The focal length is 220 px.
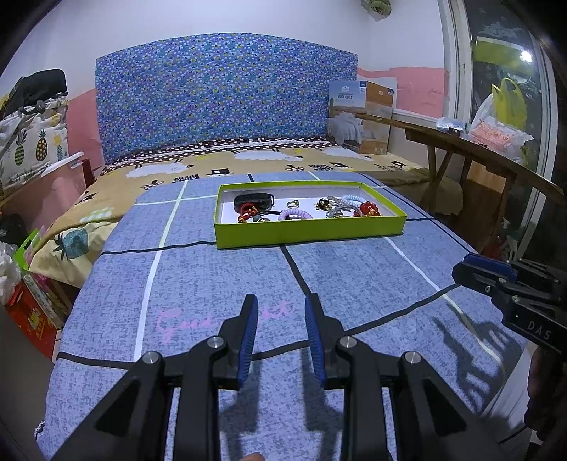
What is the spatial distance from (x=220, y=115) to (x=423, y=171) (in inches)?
51.10

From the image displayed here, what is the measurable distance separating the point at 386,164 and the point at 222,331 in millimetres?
1287

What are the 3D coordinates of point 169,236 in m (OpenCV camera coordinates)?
(-0.156, -0.010, 0.280)

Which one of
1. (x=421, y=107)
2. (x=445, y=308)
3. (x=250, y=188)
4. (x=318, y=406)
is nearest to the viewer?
(x=318, y=406)

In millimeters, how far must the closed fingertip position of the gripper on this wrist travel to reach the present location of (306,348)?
54

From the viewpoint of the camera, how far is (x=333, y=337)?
8.2 centimetres

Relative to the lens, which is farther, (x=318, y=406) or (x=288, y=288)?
(x=288, y=288)

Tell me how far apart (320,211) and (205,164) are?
743 millimetres

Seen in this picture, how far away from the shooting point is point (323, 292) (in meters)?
0.207

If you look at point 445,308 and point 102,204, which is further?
point 102,204

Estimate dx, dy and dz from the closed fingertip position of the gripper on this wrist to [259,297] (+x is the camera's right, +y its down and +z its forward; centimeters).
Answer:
(-1.9, 1.6, 7.0)

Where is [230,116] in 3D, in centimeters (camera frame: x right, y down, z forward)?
(-33.7, -86.2, 127.1)

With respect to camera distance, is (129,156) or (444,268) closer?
(444,268)

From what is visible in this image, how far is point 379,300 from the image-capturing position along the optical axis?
197 millimetres

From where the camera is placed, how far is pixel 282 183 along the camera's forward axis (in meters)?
0.388

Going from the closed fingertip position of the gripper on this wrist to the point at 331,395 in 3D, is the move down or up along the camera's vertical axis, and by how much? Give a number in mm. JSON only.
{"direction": "down", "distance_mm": 69}

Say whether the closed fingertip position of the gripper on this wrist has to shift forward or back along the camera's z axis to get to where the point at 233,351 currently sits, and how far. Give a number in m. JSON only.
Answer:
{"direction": "back", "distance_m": 0.056}

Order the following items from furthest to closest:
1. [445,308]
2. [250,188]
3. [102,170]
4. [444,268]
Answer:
[102,170]
[250,188]
[444,268]
[445,308]

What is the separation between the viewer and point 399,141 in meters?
1.287

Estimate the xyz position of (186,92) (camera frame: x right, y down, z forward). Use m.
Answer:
(-0.604, -0.977, 1.067)

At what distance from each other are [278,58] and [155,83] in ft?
2.795

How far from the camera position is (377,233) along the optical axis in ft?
0.976

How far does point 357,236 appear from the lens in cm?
29.4

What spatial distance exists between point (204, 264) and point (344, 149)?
54.52 inches

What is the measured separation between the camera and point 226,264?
0.774ft

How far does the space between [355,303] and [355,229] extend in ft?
0.395

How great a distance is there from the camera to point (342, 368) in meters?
0.067
